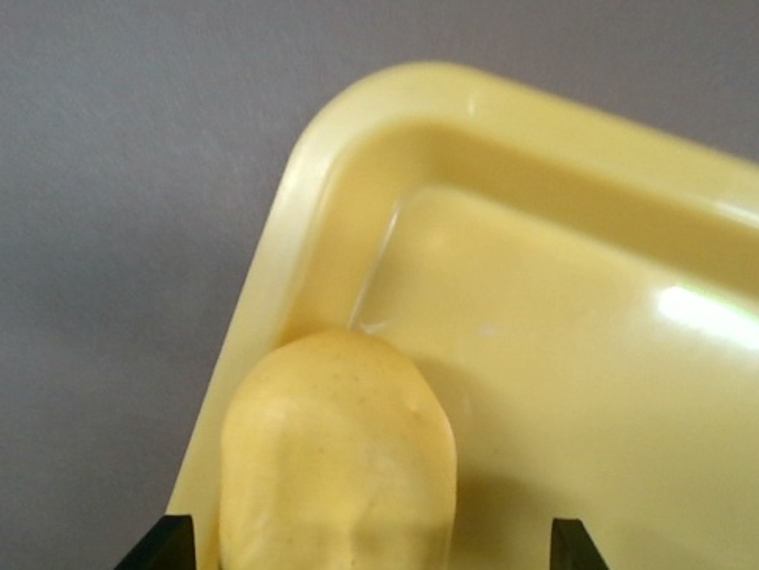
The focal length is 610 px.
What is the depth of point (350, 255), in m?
0.183
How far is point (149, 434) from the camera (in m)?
0.204
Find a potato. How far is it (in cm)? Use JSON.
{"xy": [336, 447], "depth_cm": 14.7}
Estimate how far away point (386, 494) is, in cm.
14.7
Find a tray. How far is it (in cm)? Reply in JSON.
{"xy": [652, 325], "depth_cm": 17.4}
